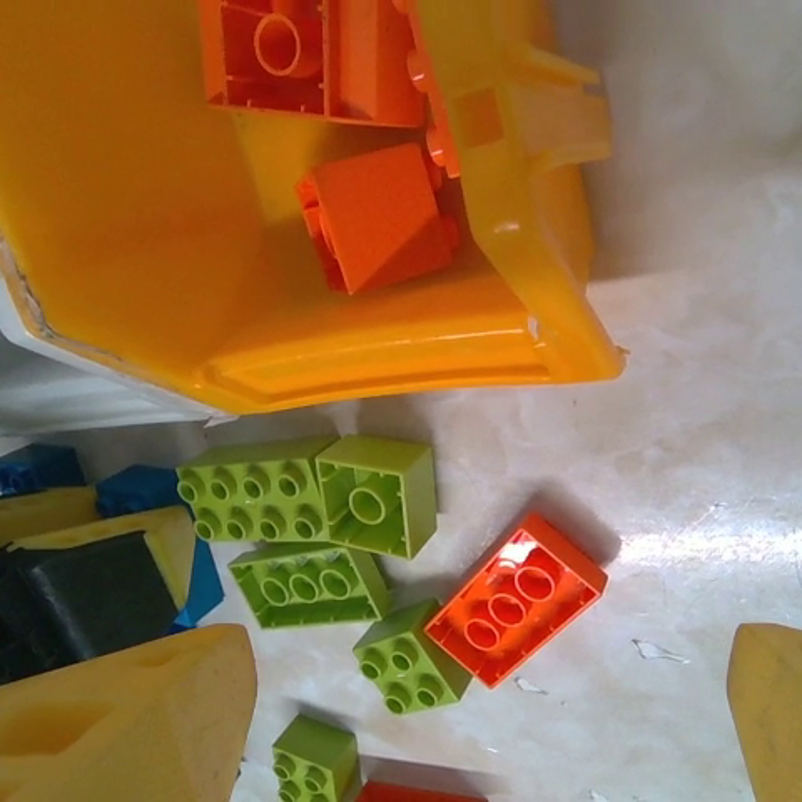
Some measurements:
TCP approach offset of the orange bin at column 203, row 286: 107mm
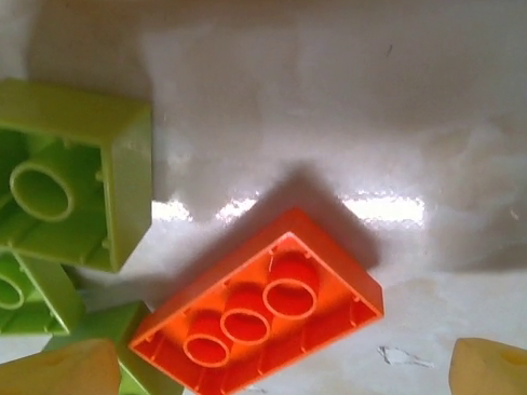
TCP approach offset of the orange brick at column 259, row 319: 18mm
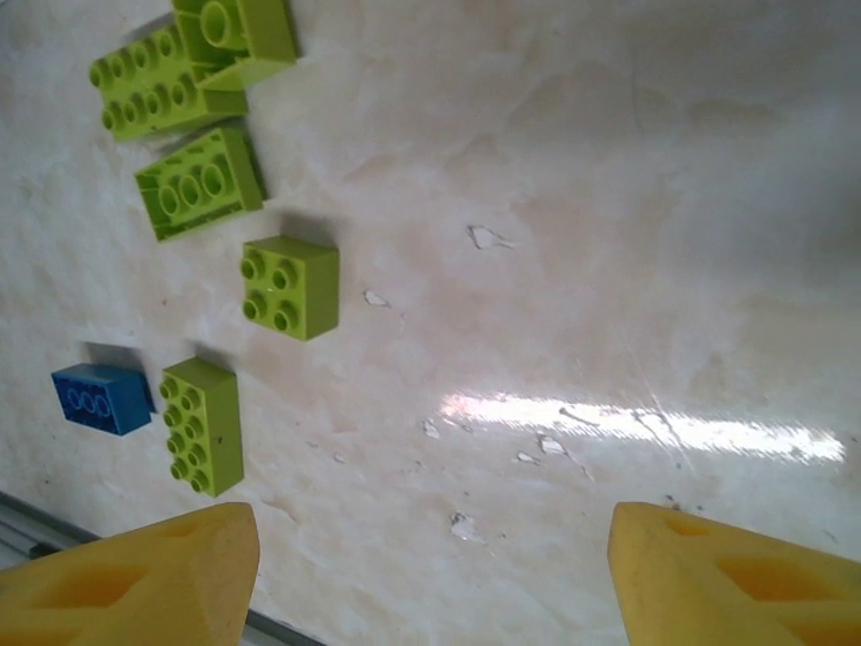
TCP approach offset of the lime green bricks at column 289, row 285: 106mm
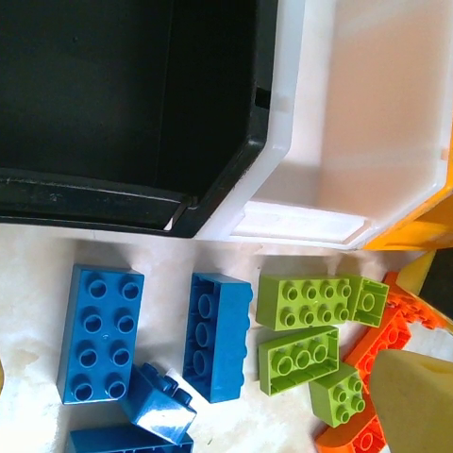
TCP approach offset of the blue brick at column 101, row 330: 68mm
